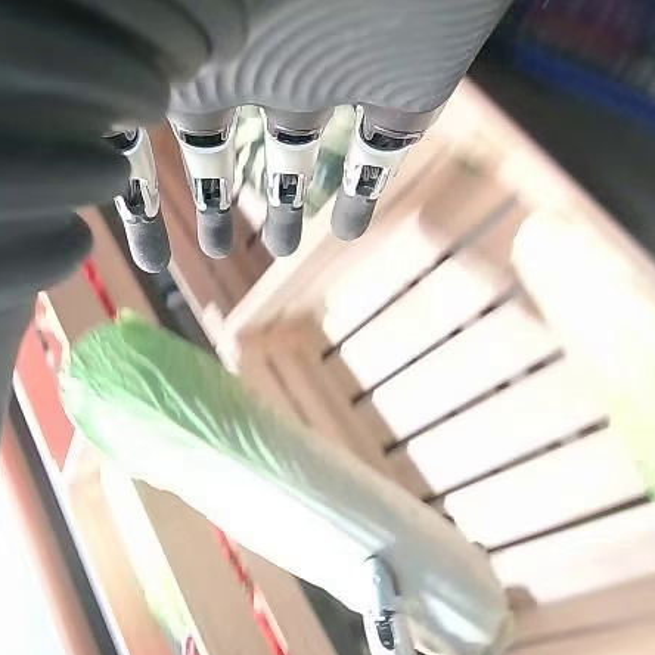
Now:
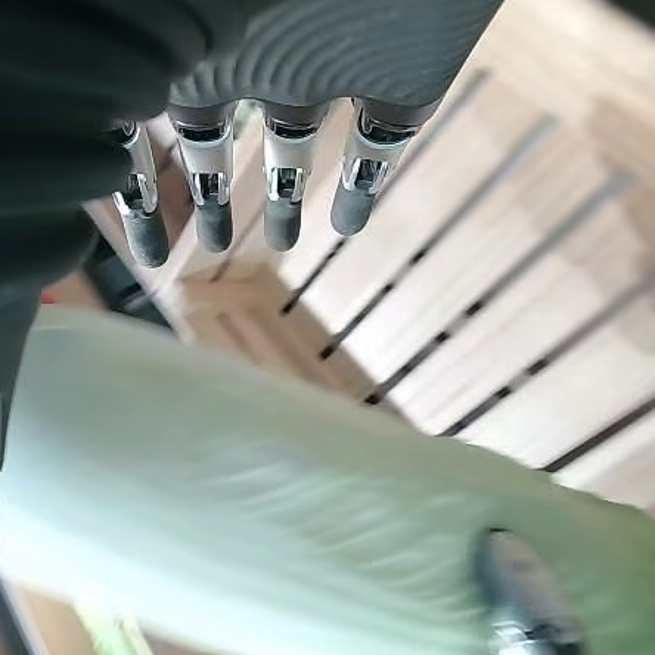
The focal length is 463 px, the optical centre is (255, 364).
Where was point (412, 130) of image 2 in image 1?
on the gripper
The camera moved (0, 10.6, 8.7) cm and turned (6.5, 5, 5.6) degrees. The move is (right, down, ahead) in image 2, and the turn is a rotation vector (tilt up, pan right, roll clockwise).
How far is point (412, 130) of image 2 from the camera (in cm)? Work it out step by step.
In image 1: it moves with the camera, so can't triangulate
Depth ≈ 11.4 cm
